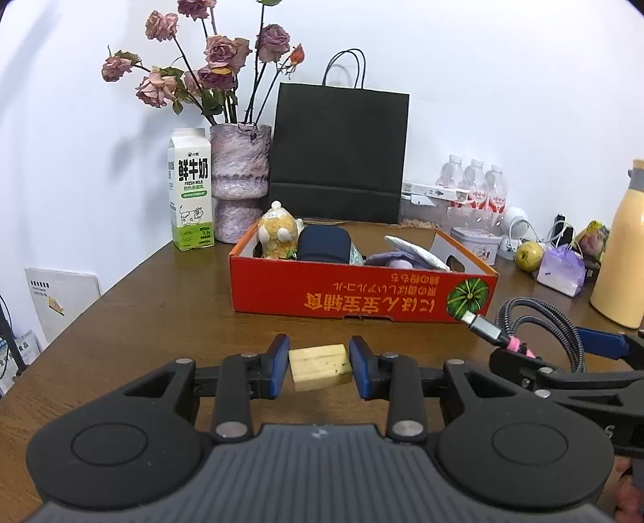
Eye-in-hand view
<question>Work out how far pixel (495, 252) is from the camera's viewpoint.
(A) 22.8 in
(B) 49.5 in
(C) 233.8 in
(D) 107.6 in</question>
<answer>(A) 22.8 in</answer>
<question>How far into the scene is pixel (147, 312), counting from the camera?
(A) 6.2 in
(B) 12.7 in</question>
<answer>(B) 12.7 in</answer>
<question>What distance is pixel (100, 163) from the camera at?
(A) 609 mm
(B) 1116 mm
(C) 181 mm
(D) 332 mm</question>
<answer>(A) 609 mm</answer>
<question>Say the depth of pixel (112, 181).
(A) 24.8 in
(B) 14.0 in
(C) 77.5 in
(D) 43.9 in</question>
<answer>(A) 24.8 in</answer>
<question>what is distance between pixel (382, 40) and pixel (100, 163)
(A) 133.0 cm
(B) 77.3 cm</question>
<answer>(B) 77.3 cm</answer>
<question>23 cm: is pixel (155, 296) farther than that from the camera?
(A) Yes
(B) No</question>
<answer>(A) Yes</answer>
